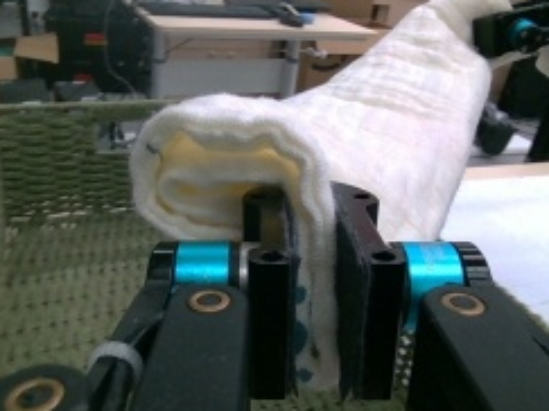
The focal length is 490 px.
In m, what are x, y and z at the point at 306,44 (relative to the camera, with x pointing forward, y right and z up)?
(2.412, 0.154, 0.795)

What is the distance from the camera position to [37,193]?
0.44 meters

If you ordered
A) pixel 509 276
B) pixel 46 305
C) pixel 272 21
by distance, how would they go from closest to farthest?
1. pixel 46 305
2. pixel 509 276
3. pixel 272 21

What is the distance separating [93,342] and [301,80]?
92.92 inches

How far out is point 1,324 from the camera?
1.109 ft

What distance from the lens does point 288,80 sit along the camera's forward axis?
212.6 centimetres

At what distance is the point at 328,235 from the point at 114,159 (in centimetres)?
39.8

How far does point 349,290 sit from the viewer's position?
0.285ft

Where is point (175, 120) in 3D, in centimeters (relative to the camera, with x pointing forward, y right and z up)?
(11.2, -2.3, 2.0)

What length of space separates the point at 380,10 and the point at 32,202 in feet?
9.27

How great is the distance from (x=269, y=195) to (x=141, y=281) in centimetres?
32.5

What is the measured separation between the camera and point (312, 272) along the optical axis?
0.316ft

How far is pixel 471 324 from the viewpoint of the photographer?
0.07 m

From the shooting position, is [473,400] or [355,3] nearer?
[473,400]

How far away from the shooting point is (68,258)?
1.362ft

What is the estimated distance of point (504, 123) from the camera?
2.54 meters

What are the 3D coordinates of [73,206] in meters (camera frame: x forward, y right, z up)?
(0.460, -0.192, -0.001)

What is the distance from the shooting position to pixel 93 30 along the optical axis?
8.409ft

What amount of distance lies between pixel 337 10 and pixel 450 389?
9.495 ft

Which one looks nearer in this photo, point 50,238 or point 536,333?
point 536,333

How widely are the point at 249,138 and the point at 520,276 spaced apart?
461 mm

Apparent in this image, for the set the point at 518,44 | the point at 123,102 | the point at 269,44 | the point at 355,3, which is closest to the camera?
the point at 518,44

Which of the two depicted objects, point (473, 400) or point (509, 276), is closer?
point (473, 400)
